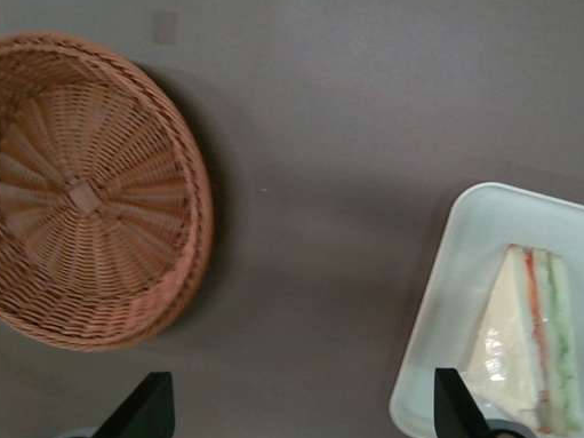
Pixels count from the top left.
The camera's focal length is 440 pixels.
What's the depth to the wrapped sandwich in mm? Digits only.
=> 343
